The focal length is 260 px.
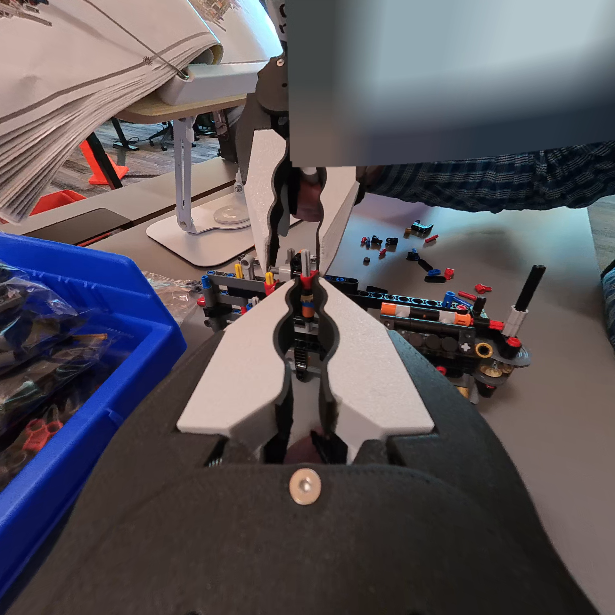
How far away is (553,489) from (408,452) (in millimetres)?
178

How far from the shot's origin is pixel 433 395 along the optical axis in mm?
71

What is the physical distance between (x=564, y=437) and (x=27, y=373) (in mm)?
340

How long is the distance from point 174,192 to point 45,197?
1.916 m

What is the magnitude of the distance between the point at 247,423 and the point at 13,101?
23.9 cm

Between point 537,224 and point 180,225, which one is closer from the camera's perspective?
point 180,225

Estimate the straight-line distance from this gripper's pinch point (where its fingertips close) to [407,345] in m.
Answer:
0.078

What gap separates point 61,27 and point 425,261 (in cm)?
37.3

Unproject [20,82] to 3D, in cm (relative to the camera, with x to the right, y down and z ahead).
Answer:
(-17.3, -13.6, 15.6)

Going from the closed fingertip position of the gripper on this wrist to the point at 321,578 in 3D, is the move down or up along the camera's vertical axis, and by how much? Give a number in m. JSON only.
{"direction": "down", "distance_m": 0.056}

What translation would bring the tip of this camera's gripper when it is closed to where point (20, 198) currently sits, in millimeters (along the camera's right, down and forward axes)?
(-189, -56, 18)

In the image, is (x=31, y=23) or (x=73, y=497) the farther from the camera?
(x=31, y=23)

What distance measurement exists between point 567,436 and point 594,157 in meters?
0.271

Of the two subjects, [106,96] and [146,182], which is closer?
[106,96]

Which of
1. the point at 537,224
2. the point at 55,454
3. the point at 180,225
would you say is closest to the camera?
the point at 55,454

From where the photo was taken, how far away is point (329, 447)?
173 millimetres

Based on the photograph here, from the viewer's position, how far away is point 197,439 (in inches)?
2.40

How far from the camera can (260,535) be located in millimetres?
43

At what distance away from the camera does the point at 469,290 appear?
11.31 inches

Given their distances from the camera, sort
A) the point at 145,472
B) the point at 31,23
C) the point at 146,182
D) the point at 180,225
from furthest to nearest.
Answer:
the point at 146,182 > the point at 180,225 > the point at 31,23 > the point at 145,472

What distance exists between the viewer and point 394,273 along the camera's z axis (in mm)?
310

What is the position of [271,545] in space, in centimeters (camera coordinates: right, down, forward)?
(-0.6, 3.9, 4.2)

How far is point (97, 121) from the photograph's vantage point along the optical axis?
17.7 cm

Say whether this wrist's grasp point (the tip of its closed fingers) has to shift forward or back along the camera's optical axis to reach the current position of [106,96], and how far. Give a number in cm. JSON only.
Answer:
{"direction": "forward", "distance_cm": 2.8}

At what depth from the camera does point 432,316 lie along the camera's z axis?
0.495 feet

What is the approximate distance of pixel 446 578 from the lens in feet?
0.128

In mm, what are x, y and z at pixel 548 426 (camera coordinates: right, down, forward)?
(170, 84, 183)
